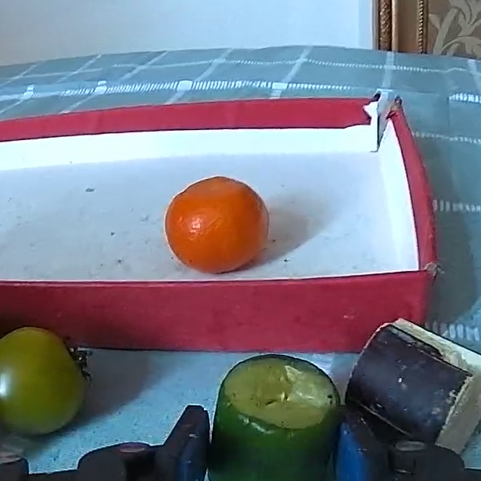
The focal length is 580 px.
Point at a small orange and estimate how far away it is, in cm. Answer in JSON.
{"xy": [217, 221], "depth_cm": 23.5}
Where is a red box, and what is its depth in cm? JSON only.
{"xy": [43, 210], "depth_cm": 31.0}
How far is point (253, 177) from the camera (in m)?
0.327
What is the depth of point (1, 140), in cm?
36.3
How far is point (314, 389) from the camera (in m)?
0.130
